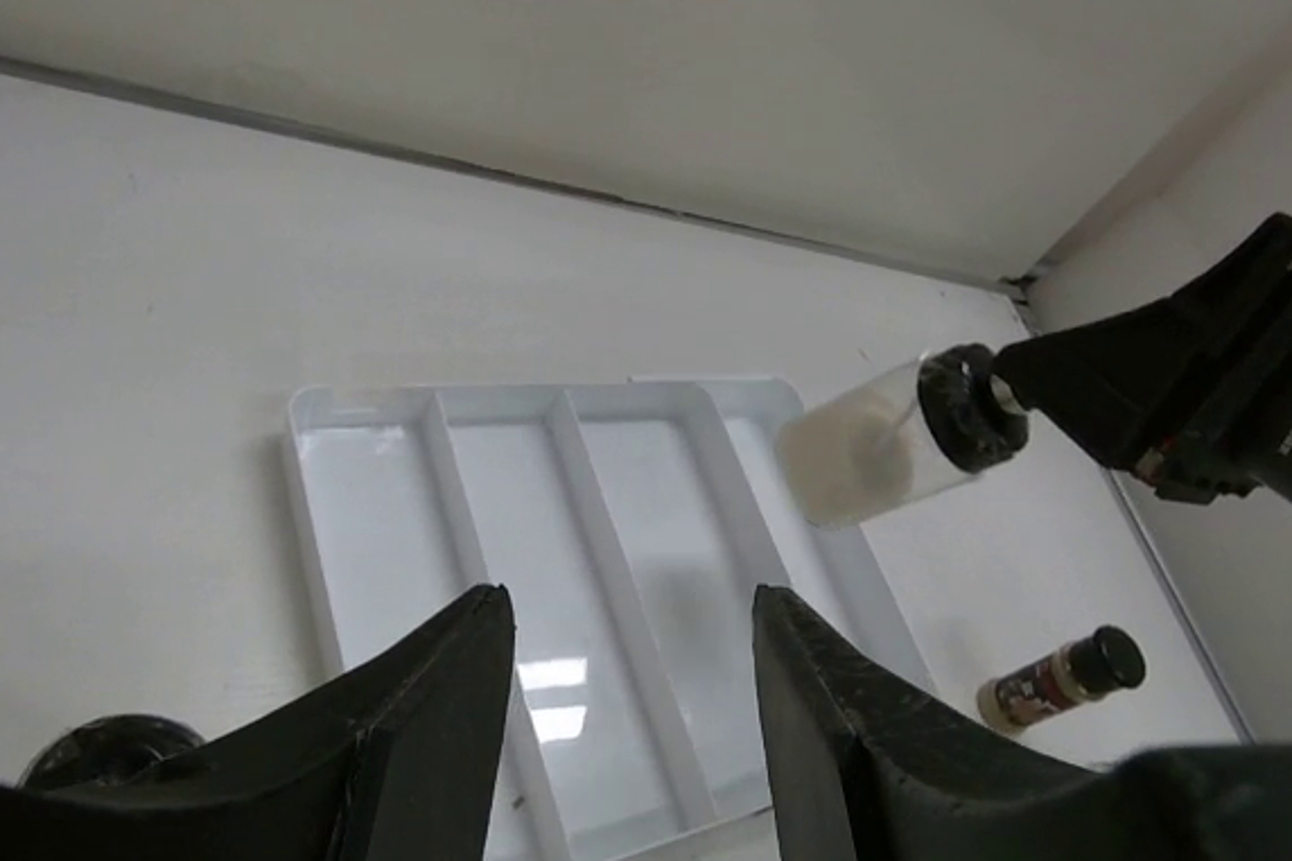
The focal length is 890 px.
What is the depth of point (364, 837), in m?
0.075
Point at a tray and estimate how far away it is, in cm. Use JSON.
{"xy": [626, 505], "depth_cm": 54.5}
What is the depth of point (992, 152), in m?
0.800
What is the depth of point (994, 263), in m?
0.951
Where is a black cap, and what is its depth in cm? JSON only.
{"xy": [1107, 663], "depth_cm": 53.2}
